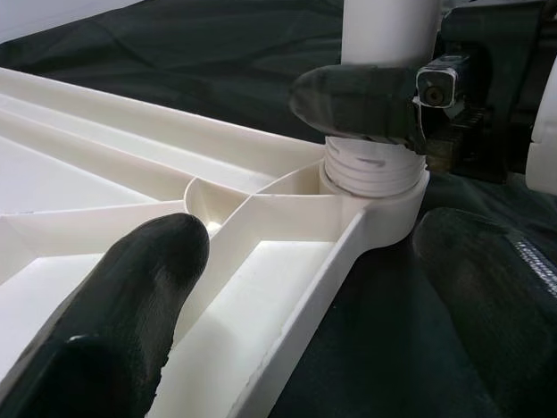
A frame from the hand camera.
Which is farther from the spot the photo was taken from, pixel <245, 55> or pixel <346, 293>? It's pixel <245, 55>.
Where along the depth axis is pixel <37, 235>, counting from the camera? Pixel <37, 235> sits about 174 millimeters away.
How much distance separates the camera from pixel <369, 26>? 118 millimeters or so.
Quick one: depth of pixel <75, 224>? Around 170 millimeters.
Has pixel <341, 106> got more than 60 millimeters of space between it and the camera? yes
How far does the camera sit from pixel <145, 306>? Close to 65 millimeters.
